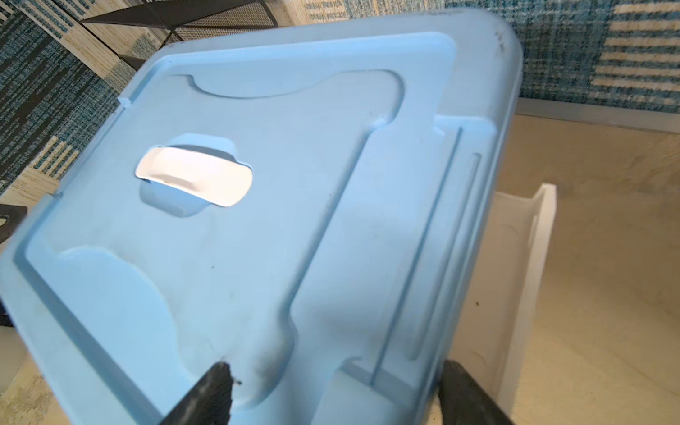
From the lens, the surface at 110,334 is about 15.4 centimeters away.
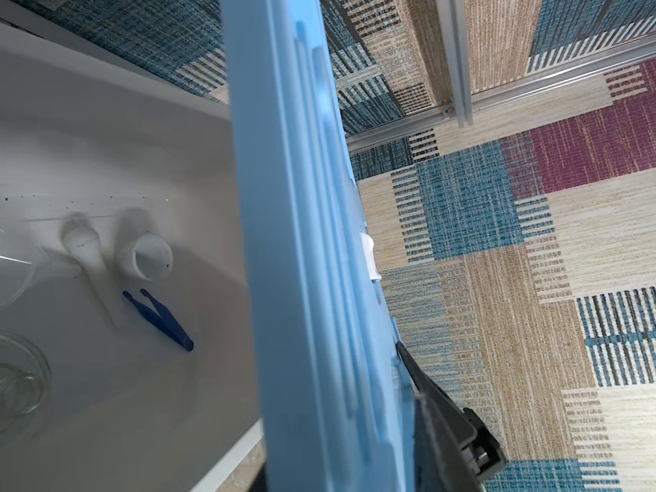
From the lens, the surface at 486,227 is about 71.7 centimeters away.
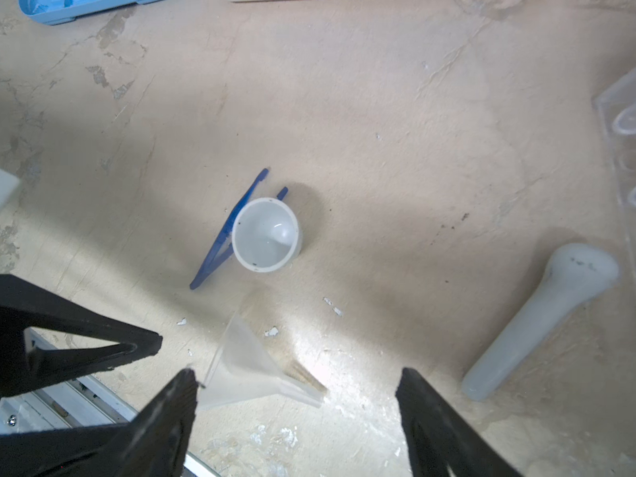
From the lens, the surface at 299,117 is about 20.7 centimeters away.
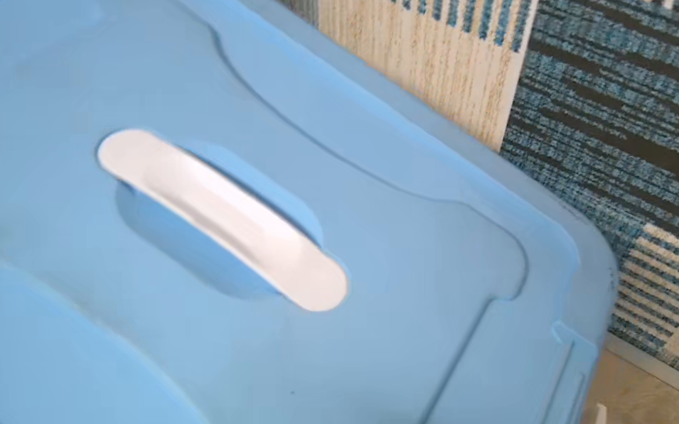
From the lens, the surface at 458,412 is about 17.3 centimeters away.
